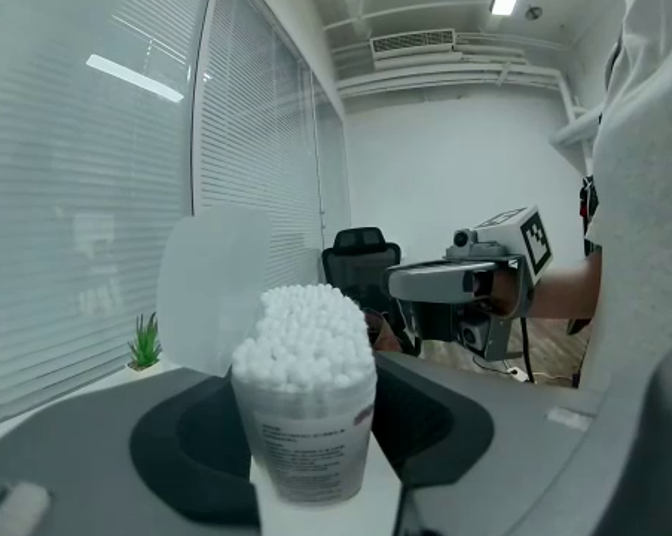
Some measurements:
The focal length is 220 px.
1. If you measured straight from the point at (442, 348) to the point at (457, 104) with a ruler, what would you get? Measure in m. A rough figure will do.
2.8
2. Estimate the true distance between the point at (364, 43) and the point at (137, 324). Measure in m. A rough figure will do.
3.2
3. What distance separates the point at (302, 165) from the point at (436, 146)? Measure in m. A rough figure will do.
2.0
4. Figure out whether the point at (510, 115) or the point at (137, 324) is nearer the camera.
point at (137, 324)
5. What's the range from the camera to the point at (457, 104)? Measure in m. A rough figure will do.
2.2
6. What distance separates the point at (364, 43) from the camera? Measure in m. A rough figure will do.
1.9
7. If I'm looking through this camera, how far away is the point at (442, 348)? Measure in m. A rough figure will do.
1.7
8. What distance separates the point at (436, 146) from the camera? Measure in m. A rough figure will do.
2.4
